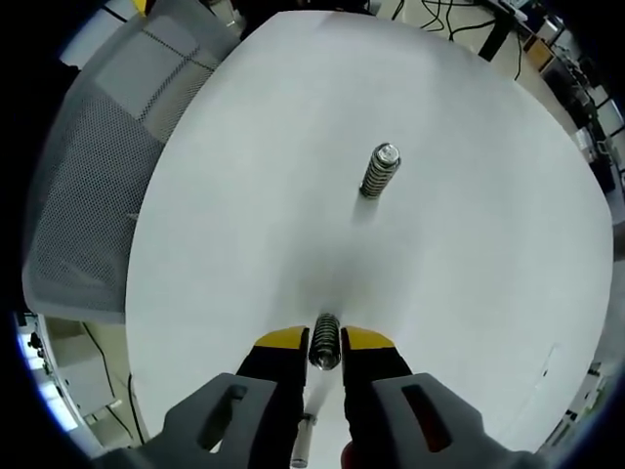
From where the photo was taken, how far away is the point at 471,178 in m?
0.15

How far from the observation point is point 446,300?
0.14 meters

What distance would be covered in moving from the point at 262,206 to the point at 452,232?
5.99 inches

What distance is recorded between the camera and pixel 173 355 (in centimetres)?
14.4

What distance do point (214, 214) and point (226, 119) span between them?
99 millimetres

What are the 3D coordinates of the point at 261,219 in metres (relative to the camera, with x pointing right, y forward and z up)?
(-0.045, 0.152, 0.015)

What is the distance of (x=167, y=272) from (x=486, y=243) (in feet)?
0.95

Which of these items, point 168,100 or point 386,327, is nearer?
point 386,327

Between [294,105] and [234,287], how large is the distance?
0.550ft

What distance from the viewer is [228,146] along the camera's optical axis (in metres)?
0.16

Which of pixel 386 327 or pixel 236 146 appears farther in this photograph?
pixel 236 146

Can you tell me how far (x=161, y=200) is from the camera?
0.16 meters

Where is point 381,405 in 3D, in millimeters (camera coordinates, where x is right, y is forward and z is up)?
(17, 43, -48)

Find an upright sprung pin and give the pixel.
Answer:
(324,342)

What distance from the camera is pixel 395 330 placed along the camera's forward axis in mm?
137

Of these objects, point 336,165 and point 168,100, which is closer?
point 336,165

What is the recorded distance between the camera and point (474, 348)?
0.13m

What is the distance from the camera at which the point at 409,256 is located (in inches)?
5.61
